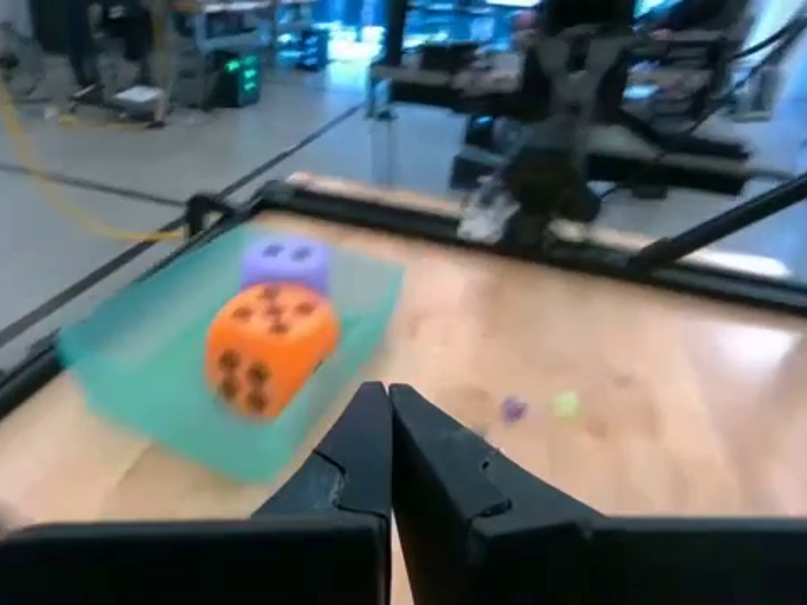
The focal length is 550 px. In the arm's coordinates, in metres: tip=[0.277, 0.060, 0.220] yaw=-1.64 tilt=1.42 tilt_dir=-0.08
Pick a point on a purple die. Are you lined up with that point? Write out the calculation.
Purple die: at (288, 259)
Where the gripper would land if lowered vertically: below the picture
Gap right in the picture: about -0.041 m
Gap up in the picture: about 0.345 m
Picture right, in the arm's axes = (cos(yaw), sin(yaw)) = (cos(-1.64), sin(-1.64)) = (-0.069, -0.998)
Picture up, in the arm's axes = (-sin(yaw), cos(yaw)) = (0.998, -0.069)
Move = gap right * picture right + gap up * picture up = -0.041 * (-0.069, -0.998) + 0.345 * (0.998, -0.069) = (0.347, 0.017) m
Target = tip + move = (0.277, 0.060) + (0.347, 0.017) = (0.624, 0.077) m
Length of the move = sqrt(0.347^2 + 0.017^2) = 0.347 m
Lined up (within 0.02 m)? 0.347 >= 0.02, so no
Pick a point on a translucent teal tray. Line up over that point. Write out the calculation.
Translucent teal tray: at (131, 350)
Where the gripper would land if lowered vertically: below the picture
Gap right in the picture: about -0.166 m
Gap up in the picture: about 0.297 m
Picture right, in the arm's axes = (cos(yaw), sin(yaw)) = (cos(-1.64), sin(-1.64)) = (-0.069, -0.998)
Picture up, in the arm's axes = (-sin(yaw), cos(yaw)) = (0.998, -0.069)
Move = gap right * picture right + gap up * picture up = -0.166 * (-0.069, -0.998) + 0.297 * (0.998, -0.069) = (0.308, 0.145) m
Target = tip + move = (0.277, 0.060) + (0.308, 0.145) = (0.585, 0.205) m
Length of the move = sqrt(0.308^2 + 0.145^2) = 0.340 m
Lined up before the move (within 0.02 m)? 0.340 >= 0.02, so no
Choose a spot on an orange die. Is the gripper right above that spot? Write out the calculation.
Orange die: at (273, 335)
Where the gripper would land if lowered vertically: below the picture
Gap right in the picture: about -0.042 m
Gap up in the picture: about 0.237 m
Picture right, in the arm's axes = (cos(yaw), sin(yaw)) = (cos(-1.64), sin(-1.64)) = (-0.069, -0.998)
Picture up, in the arm's axes = (-sin(yaw), cos(yaw)) = (0.998, -0.069)
Move = gap right * picture right + gap up * picture up = -0.042 * (-0.069, -0.998) + 0.237 * (0.998, -0.069) = (0.239, 0.026) m
Target = tip + move = (0.277, 0.060) + (0.239, 0.026) = (0.516, 0.086) m
Length of the move = sqrt(0.239^2 + 0.026^2) = 0.240 m
Lined up (within 0.02 m)? 0.240 >= 0.02, so no
